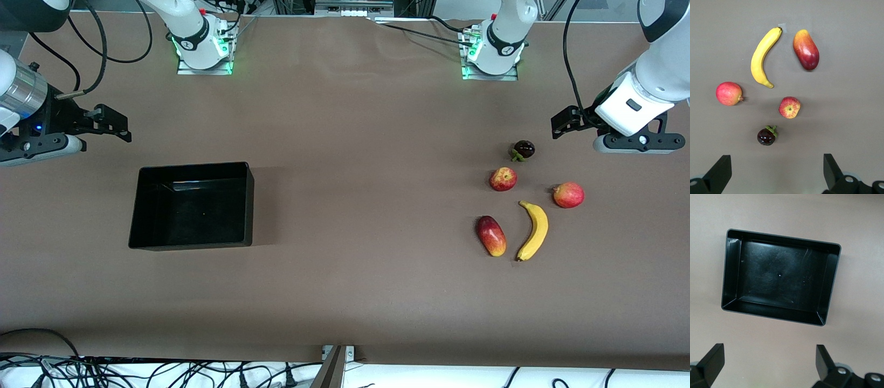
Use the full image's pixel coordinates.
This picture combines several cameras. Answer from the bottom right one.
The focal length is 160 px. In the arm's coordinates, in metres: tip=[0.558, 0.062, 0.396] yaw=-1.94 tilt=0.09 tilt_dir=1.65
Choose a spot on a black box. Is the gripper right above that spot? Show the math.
Black box: at (781, 238)
Spot straight below the gripper: (787, 291)
Error right in the picture ~ -0.013 m
Error up in the picture ~ 0.169 m
Picture right, in the arm's axes = (cos(yaw), sin(yaw)) = (cos(-1.94), sin(-1.94)) = (-0.361, -0.933)
Picture up, in the arm's axes = (-sin(yaw), cos(yaw)) = (0.933, -0.361)
Move = error right * picture right + error up * picture up = -0.013 * (-0.361, -0.933) + 0.169 * (0.933, -0.361) = (0.162, -0.049) m
Goal = tip + move = (0.558, 0.062) + (0.162, -0.049) = (0.720, 0.013) m
Length of the move = sqrt(0.162**2 + (-0.049)**2) = 0.169 m
Lined up (within 0.02 m)? 0.169 >= 0.02, so no
